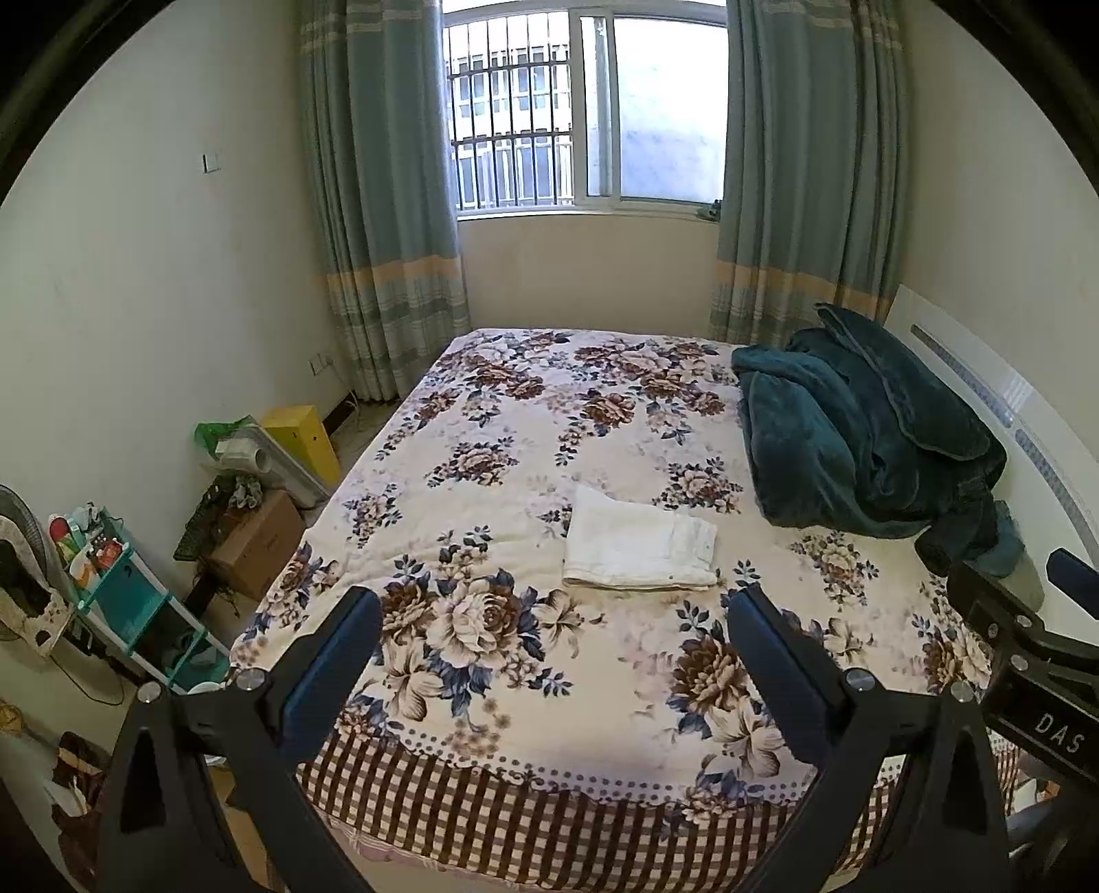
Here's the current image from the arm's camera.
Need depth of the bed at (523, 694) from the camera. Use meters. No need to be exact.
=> ~0.59 m
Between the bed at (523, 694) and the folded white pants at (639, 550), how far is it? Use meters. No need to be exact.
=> ~0.35 m
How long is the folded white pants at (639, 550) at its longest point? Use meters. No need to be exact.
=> ~0.30 m
